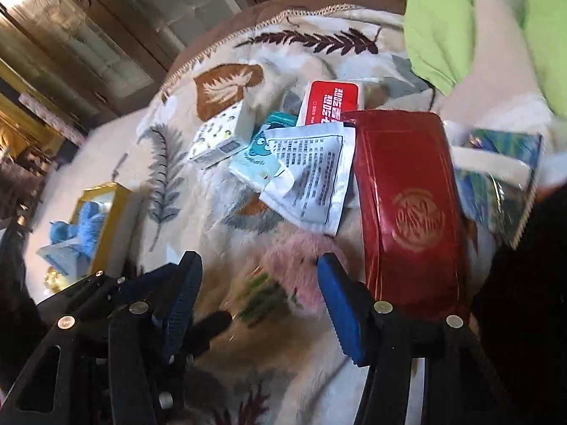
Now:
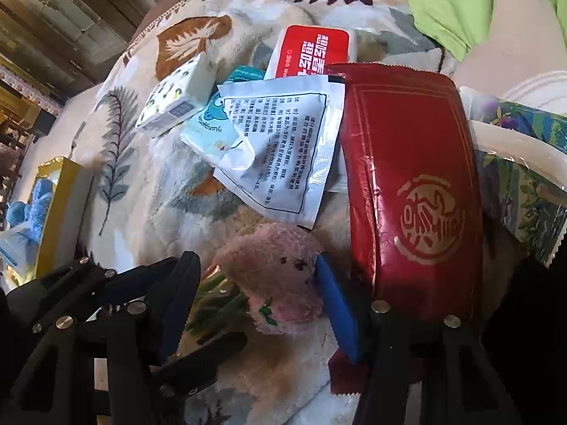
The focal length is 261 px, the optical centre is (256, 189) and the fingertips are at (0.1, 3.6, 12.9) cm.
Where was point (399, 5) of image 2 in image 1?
[399, 51]
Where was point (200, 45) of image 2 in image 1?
[238, 92]
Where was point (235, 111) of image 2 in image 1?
[278, 149]
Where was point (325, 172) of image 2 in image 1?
[343, 193]
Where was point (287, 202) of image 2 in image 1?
[317, 215]
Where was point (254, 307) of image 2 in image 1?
[288, 296]
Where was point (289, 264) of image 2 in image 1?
[306, 263]
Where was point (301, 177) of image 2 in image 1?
[326, 196]
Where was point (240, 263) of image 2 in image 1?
[273, 264]
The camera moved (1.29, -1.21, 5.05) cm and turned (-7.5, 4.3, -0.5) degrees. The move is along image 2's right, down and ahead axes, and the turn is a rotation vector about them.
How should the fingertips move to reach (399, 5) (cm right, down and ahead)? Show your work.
Same point in image 1: (399, 51)
Lens distortion: too large to triangulate
Depth ~ 16.6 cm
Right of the camera ~ 13.0 cm
Down from the camera ~ -16.8 cm
From the fingertips = (right, down, depth) - fingertips = (13.0, -16.8, 16.6) - (0.1, 3.6, 12.9) = (12.9, -20.4, 3.7) cm
If I closed now, would that point be between the fingertips? no
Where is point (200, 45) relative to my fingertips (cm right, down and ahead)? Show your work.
Same point in image 1: (238, 92)
Lens distortion: too large to triangulate
Depth ~ 22.2 cm
Right of the camera ~ -5.5 cm
Down from the camera ~ -14.0 cm
From the fingertips = (right, down, depth) - fingertips = (-5.5, -14.0, 22.2) - (0.1, 3.6, 12.9) = (-5.6, -17.6, 9.3) cm
If I closed now, would that point be between the fingertips? no
